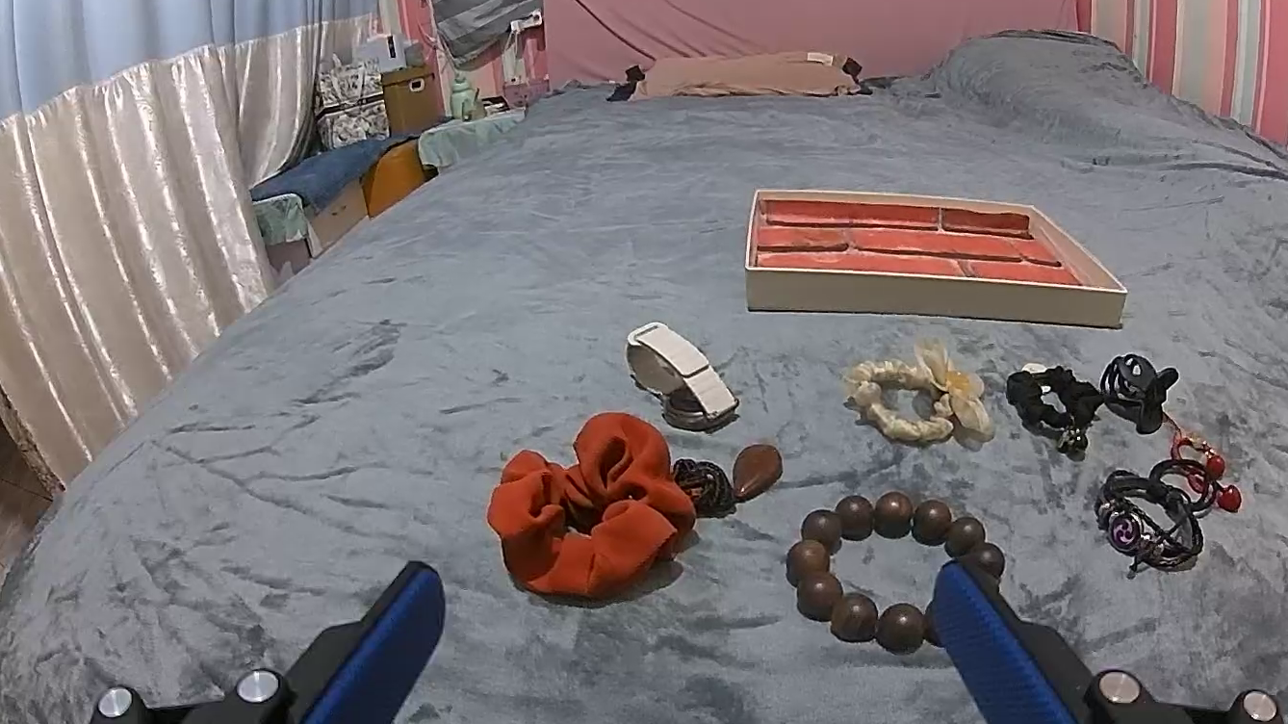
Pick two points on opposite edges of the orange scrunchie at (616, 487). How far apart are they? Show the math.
Actual span ≈ 8.2 cm
Edge pixels: (503, 552), (670, 474)
Apparent span = √((670 - 503)² + (552 - 474)²) = 184 px
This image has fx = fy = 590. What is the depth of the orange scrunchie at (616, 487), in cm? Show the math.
Distance = focal length · actual span / apparent span = 590 · 8.2 / 184 = 26.3 cm
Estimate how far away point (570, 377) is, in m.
0.40
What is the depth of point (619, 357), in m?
0.42
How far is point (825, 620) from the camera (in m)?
0.23
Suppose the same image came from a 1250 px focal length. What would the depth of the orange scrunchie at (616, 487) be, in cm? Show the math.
Distance = focal length · actual span / apparent span = 1250 · 8.2 / 184 = 55.7 cm
